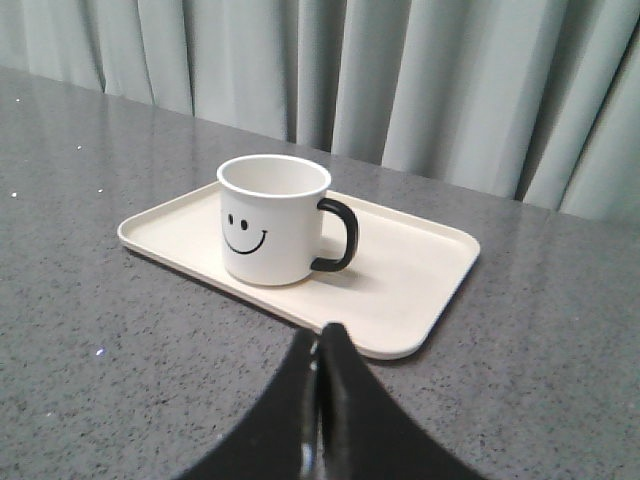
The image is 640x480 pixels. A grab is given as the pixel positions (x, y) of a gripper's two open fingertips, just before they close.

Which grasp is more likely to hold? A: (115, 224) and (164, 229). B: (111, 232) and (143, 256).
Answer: A

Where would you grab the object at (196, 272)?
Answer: [[107, 250], [144, 244]]

